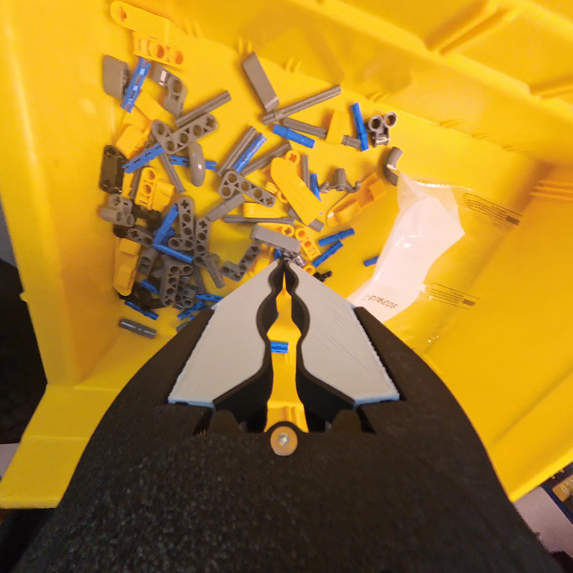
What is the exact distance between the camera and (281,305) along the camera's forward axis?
18.4 centimetres

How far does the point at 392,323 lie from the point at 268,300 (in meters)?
0.142

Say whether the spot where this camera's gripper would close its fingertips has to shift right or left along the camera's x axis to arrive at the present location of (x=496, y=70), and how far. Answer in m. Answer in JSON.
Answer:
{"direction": "right", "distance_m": 0.076}

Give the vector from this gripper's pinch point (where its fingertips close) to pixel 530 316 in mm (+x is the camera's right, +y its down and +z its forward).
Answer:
(156, 33, 1)

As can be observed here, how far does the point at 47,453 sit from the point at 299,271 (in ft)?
0.498

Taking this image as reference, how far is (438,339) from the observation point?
0.212 m

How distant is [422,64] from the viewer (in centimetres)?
9.0

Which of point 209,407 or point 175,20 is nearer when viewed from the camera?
point 209,407

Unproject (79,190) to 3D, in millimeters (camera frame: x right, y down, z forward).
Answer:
(-98, -46, 115)

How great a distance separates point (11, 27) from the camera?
0.246 ft

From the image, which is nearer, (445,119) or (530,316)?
(445,119)

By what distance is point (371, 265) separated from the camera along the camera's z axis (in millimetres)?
175

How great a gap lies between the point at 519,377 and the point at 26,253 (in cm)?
27.9

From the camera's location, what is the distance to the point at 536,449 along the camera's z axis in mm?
143

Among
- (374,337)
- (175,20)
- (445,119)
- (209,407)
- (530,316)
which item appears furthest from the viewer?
(530,316)

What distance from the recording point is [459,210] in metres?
0.161

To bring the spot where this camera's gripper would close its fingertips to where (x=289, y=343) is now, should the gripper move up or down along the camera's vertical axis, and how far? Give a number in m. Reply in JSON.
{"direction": "down", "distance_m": 0.063}

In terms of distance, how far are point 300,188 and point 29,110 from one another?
0.368ft

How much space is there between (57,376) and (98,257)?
0.072 meters

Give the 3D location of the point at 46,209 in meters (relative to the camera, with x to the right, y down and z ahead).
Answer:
(-0.100, -0.032, 0.100)

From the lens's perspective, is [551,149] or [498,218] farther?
[498,218]

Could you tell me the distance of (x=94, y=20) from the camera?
102 mm

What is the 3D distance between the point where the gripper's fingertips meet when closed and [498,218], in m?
0.150

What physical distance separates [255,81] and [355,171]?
0.070 meters

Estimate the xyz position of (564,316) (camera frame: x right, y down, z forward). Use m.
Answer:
(0.161, 0.017, 0.139)

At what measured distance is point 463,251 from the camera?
0.175 meters

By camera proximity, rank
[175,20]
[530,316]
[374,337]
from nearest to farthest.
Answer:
[374,337]
[175,20]
[530,316]
